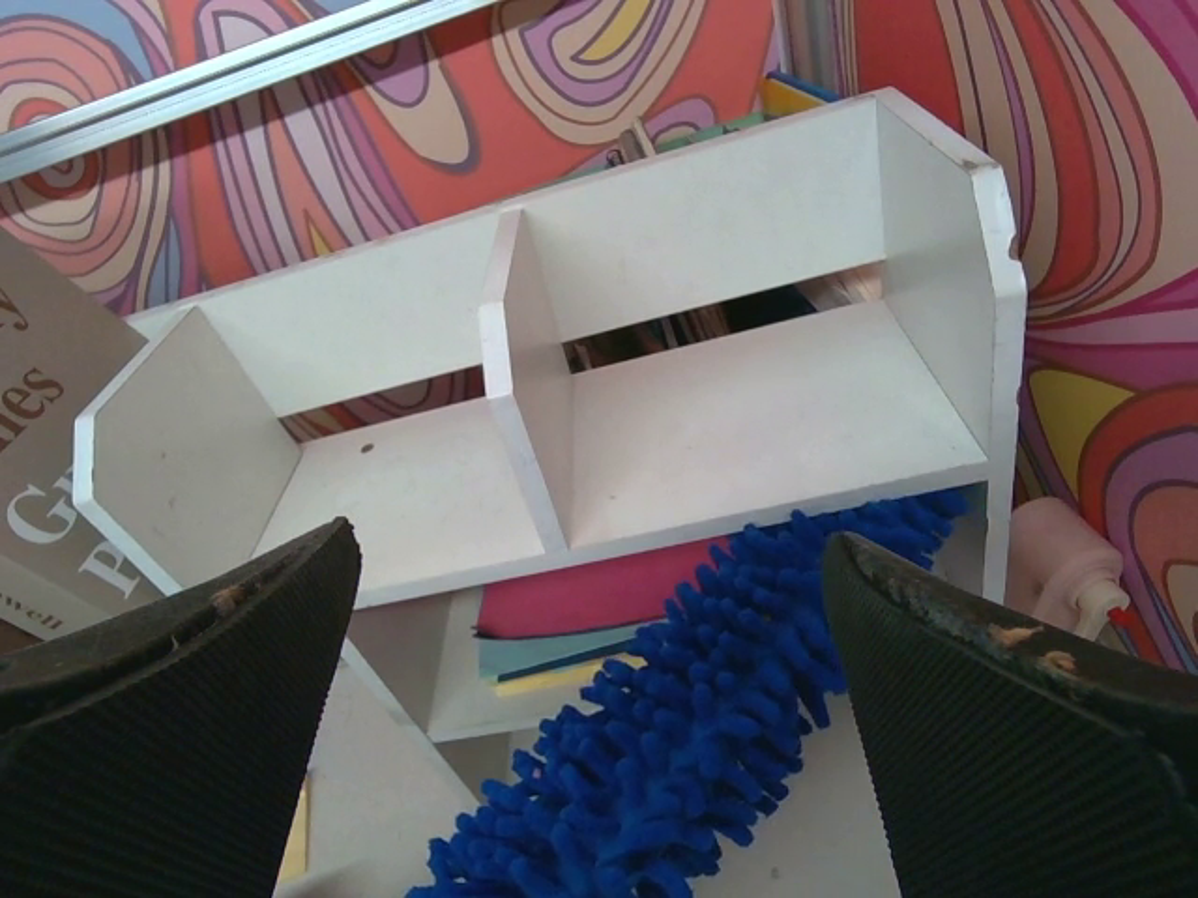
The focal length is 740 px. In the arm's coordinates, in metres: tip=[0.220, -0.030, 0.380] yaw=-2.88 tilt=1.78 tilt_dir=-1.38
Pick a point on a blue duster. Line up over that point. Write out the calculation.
Blue duster: at (618, 809)
Where the gripper would land: (719, 851)
Error right in the image ~ -0.031 m
Error up in the image ~ 0.018 m
Image right, in the arm's axes = (cos(yaw), sin(yaw)) = (cos(-2.88), sin(-2.88)) = (-0.966, -0.259)
Image up, in the arm's axes = (-sin(yaw), cos(yaw)) = (0.259, -0.966)
Move = error right * image right + error up * image up = -0.031 * (-0.966, -0.259) + 0.018 * (0.259, -0.966) = (0.035, -0.009) m
Target = tip + move = (0.220, -0.030) + (0.035, -0.009) = (0.255, -0.039) m
Distance to move = sqrt(0.035**2 + (-0.009)**2) = 0.036 m
Lined up before the move (within 0.02 m)? 0.036 >= 0.02, so no
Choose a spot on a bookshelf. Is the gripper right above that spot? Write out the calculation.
Bookshelf: at (875, 397)
Where the gripper would land: (719, 851)
Error right in the image ~ 0.104 m
Error up in the image ~ 0.195 m
Image right, in the arm's axes = (cos(yaw), sin(yaw)) = (cos(-2.88), sin(-2.88)) = (-0.966, -0.259)
Image up, in the arm's axes = (-sin(yaw), cos(yaw)) = (0.259, -0.966)
Move = error right * image right + error up * image up = 0.104 * (-0.966, -0.259) + 0.195 * (0.259, -0.966) = (-0.050, -0.215) m
Target = tip + move = (0.220, -0.030) + (-0.050, -0.215) = (0.170, -0.245) m
Distance to move = sqrt((-0.050)**2 + (-0.215)**2) = 0.221 m
Lined up (within 0.02 m)? 0.221 >= 0.02, so no
